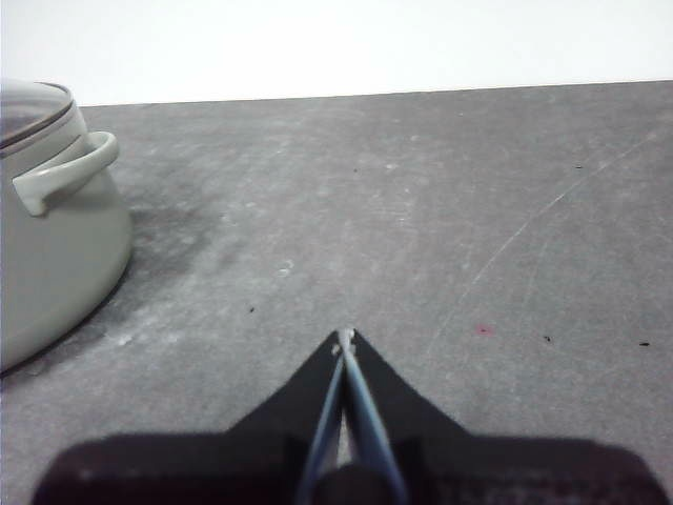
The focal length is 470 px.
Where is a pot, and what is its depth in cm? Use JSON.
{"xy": [53, 242], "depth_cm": 29.0}
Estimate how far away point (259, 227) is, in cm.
43.6
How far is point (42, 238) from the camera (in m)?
0.283
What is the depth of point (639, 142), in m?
0.503
